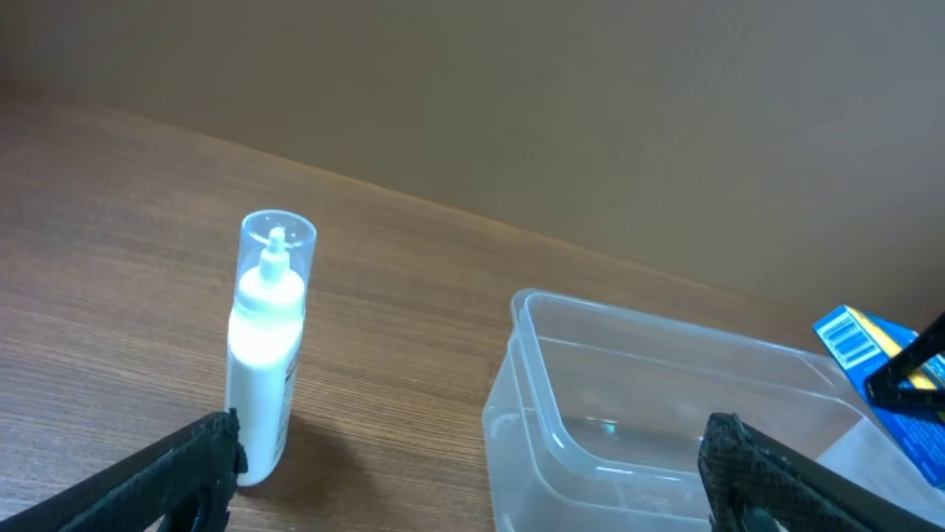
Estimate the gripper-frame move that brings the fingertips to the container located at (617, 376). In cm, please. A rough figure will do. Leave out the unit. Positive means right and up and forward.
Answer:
(10, -15, 20)
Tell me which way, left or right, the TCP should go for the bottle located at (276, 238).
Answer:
left
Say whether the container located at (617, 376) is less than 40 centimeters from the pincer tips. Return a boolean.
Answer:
True
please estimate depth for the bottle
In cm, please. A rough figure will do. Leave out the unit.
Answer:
20
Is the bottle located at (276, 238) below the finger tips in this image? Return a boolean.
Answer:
False
